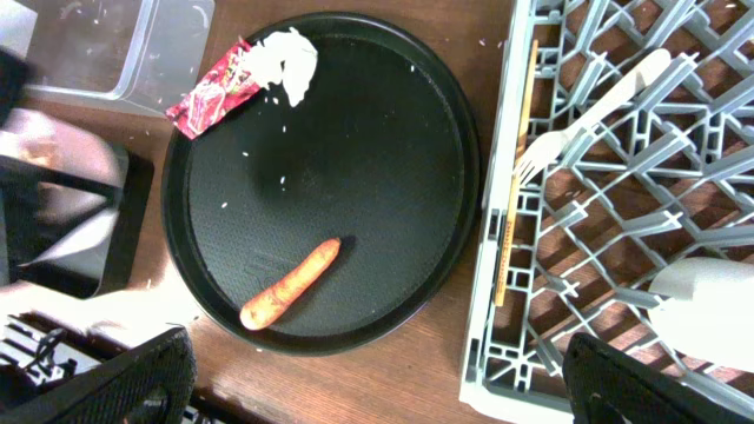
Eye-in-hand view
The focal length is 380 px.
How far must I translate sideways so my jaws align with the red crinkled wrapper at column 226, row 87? 6.6 inches to the left
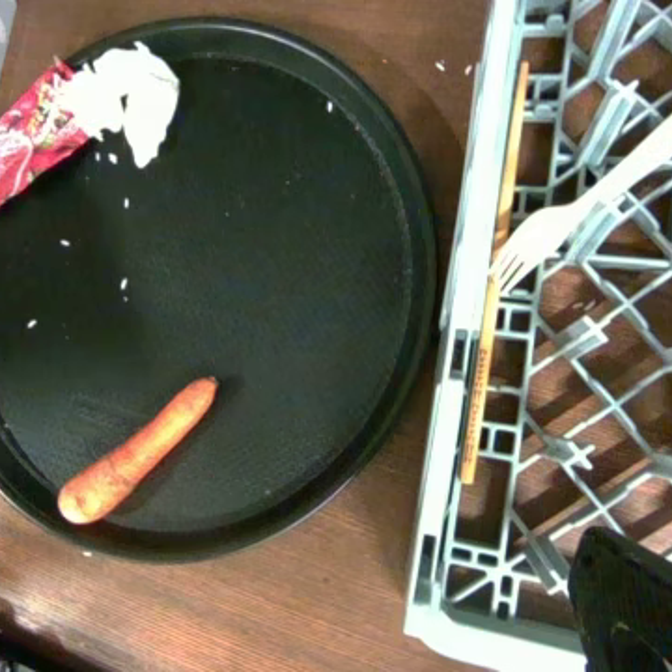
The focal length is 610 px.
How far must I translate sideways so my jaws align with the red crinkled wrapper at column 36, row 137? 6.6 inches to the left
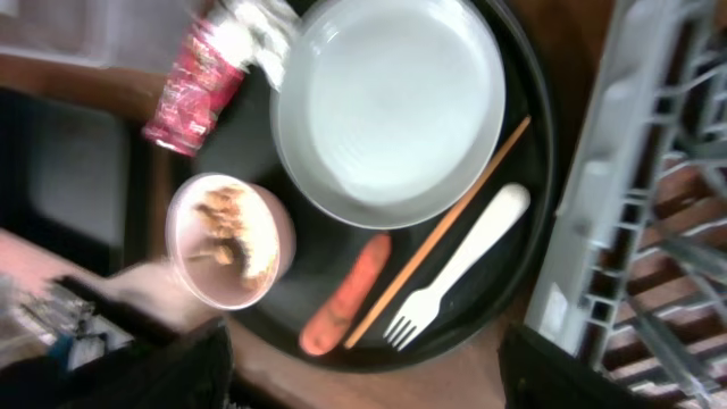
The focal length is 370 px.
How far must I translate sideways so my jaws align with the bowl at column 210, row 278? 5.7 inches to the left
